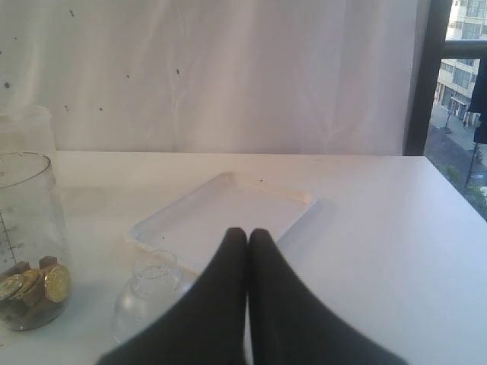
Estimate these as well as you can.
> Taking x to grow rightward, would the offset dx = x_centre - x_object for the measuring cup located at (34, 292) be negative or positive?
positive
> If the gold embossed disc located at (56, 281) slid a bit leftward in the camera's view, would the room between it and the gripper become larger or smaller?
larger
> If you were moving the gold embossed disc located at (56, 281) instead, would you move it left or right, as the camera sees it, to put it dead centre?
right
